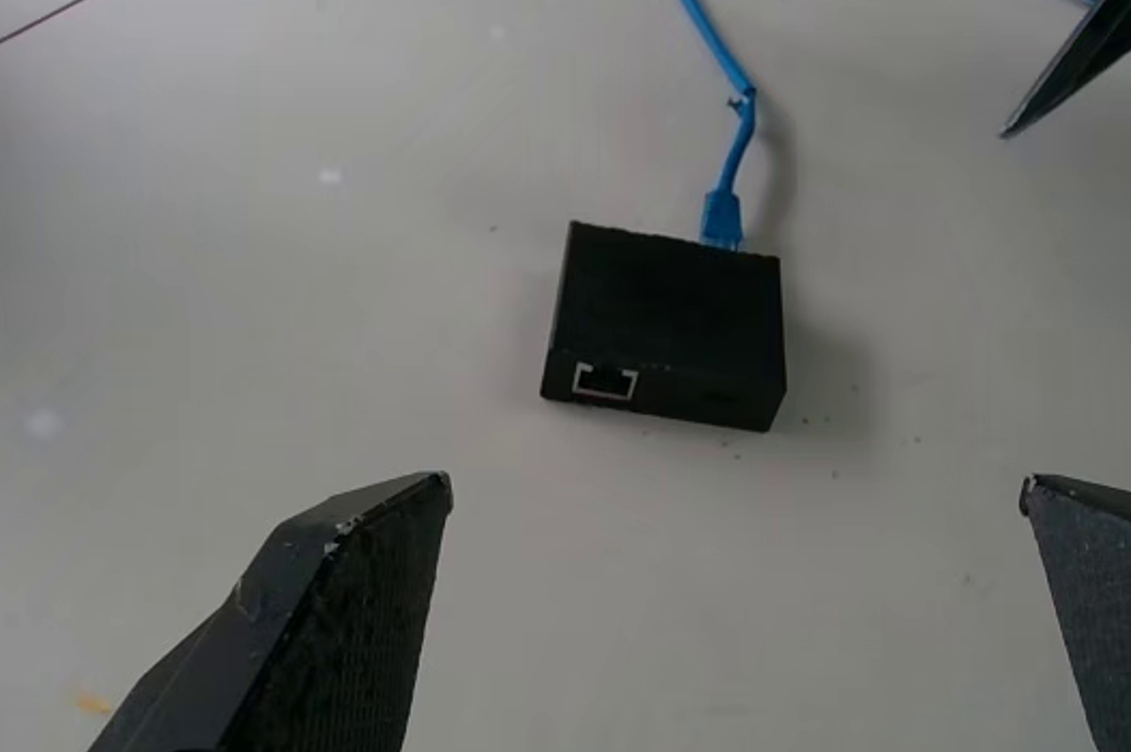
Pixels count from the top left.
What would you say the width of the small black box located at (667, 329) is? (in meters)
0.055 m
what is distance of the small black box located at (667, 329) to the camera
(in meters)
0.202 m
